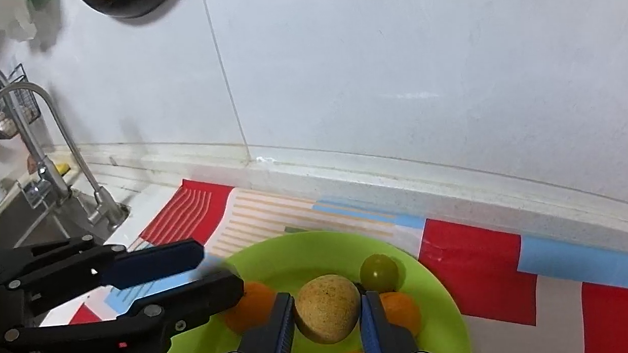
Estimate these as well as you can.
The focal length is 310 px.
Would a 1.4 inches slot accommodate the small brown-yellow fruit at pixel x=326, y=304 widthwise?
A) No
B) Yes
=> B) Yes
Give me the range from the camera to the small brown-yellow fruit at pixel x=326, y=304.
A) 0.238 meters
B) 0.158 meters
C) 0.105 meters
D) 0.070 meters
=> C) 0.105 meters
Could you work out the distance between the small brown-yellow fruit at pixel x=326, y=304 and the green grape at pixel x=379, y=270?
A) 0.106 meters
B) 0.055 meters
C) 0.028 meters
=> A) 0.106 meters
